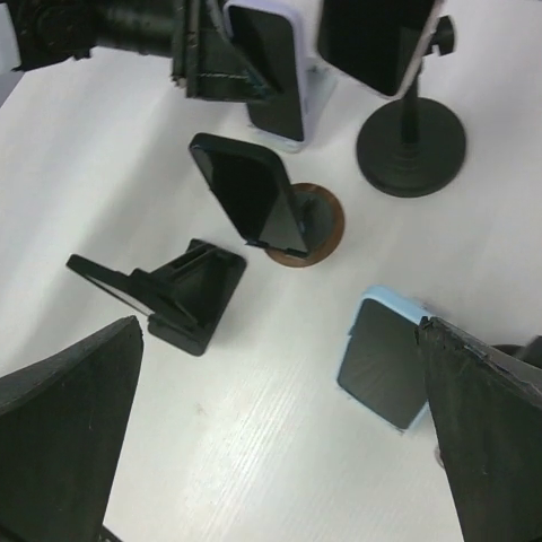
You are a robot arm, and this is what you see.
Could a small leftward step, from the camera's view, help line the gripper up with the phone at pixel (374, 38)?
=> no
Seen through the front of a slide of this image, which side holds the stand at pixel (410, 164), right or left?
=> right
Judging by the camera image, is 'the gripper is not to the left of the phone' false or true?
=> false
